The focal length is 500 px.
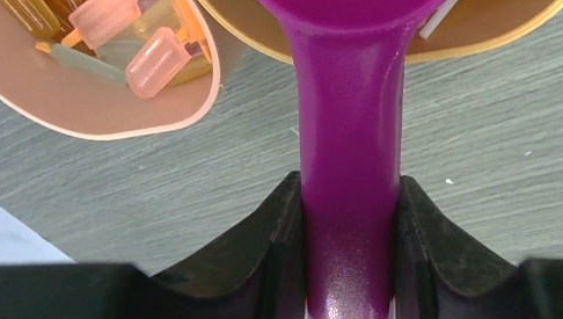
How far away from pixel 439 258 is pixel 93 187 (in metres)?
0.264

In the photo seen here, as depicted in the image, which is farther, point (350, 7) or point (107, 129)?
point (107, 129)

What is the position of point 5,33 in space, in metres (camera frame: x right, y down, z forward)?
(-0.099, -0.046, 0.194)

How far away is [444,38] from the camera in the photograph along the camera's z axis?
12.0 centimetres

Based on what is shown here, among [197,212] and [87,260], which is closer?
[197,212]

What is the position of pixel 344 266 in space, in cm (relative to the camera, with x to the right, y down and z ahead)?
(1.5, 2.5, 11.8)

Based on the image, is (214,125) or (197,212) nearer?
(214,125)

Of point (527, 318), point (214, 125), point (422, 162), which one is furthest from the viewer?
point (214, 125)

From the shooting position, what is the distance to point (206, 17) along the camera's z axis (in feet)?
0.448

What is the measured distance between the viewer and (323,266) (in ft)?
0.393

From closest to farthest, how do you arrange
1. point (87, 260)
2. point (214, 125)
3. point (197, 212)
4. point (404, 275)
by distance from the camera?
point (404, 275) < point (214, 125) < point (197, 212) < point (87, 260)

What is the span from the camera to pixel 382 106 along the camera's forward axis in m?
0.104

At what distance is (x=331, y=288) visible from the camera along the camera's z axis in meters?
0.121

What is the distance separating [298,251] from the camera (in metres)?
0.108

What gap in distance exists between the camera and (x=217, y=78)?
0.490ft

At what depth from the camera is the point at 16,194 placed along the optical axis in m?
0.345

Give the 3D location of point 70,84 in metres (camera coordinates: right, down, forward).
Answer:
(-0.080, -0.029, 0.204)

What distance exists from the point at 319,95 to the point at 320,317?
0.182 feet

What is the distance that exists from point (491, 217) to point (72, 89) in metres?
0.182

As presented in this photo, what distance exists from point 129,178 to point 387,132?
0.693 ft

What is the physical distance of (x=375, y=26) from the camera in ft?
0.310

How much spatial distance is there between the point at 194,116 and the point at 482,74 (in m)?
0.099
